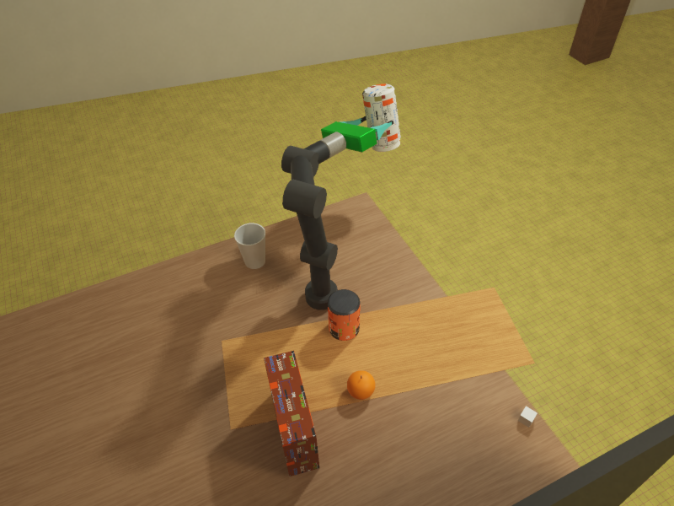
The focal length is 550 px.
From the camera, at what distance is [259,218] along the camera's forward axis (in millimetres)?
2718

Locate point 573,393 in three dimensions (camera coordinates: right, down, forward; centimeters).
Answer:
(87.8, 52.1, 205.9)

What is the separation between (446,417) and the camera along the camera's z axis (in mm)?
1181

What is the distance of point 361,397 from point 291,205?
0.437 metres

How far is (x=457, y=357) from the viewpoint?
1278 mm

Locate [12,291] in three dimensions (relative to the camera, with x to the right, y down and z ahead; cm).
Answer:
(-142.7, 16.8, 243.5)

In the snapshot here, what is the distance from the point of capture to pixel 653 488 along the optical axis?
182.4 centimetres

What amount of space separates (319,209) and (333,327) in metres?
0.322

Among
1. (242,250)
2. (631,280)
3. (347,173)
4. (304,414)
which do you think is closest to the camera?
(304,414)

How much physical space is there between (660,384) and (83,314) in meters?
2.002

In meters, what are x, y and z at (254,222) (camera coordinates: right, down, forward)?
(-0.404, -0.150, 2.699)

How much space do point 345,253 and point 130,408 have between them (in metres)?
0.651

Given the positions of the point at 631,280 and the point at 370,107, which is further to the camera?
the point at 631,280

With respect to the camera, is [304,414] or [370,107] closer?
[304,414]

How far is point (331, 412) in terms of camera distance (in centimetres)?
119.2

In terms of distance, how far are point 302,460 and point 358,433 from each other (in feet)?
0.492

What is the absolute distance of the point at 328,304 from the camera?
125.1cm

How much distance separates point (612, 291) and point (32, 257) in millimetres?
2605

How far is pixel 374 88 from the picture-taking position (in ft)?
4.540

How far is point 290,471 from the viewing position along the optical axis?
108.4 cm

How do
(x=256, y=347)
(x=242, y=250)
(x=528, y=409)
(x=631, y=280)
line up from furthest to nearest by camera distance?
(x=631, y=280) → (x=242, y=250) → (x=256, y=347) → (x=528, y=409)

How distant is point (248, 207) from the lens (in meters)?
2.768

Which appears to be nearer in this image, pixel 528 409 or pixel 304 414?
pixel 304 414
